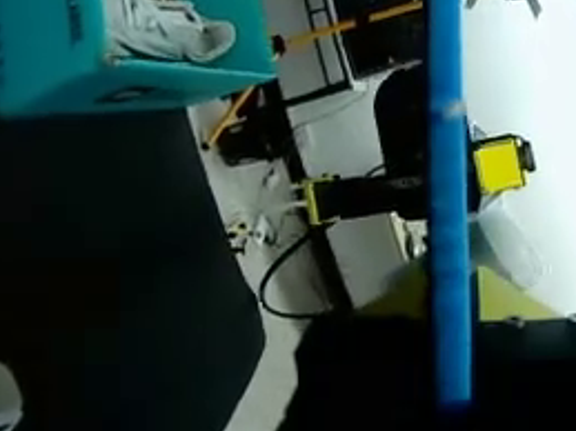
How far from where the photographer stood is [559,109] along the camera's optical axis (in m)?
2.711

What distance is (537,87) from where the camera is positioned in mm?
2715

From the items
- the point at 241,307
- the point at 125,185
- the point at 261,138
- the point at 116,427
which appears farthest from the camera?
the point at 261,138

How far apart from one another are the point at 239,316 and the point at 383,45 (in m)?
2.222

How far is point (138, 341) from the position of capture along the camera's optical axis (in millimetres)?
486

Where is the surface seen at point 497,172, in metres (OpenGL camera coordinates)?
(0.102, 0.020, -0.213)

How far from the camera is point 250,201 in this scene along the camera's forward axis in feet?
8.823

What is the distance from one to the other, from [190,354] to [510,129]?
2880 millimetres

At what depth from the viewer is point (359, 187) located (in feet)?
1.028

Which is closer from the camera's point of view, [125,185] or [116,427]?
[116,427]

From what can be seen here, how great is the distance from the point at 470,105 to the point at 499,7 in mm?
707

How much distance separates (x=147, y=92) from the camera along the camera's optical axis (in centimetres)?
47.2

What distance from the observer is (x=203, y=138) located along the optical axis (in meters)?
2.335

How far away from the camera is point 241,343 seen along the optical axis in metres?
0.690

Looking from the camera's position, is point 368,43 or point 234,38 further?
point 368,43

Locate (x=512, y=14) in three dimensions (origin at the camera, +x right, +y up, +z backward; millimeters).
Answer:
(1457, 1329, -2633)

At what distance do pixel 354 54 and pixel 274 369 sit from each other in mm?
1810

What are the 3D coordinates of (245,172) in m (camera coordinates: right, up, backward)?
(-0.246, 0.240, -2.716)

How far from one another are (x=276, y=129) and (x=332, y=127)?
0.748 m

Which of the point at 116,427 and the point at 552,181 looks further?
the point at 552,181

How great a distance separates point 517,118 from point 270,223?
1767mm

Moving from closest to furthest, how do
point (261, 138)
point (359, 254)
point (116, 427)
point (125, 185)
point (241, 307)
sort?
point (116, 427)
point (125, 185)
point (241, 307)
point (261, 138)
point (359, 254)

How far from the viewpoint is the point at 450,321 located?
0.256ft
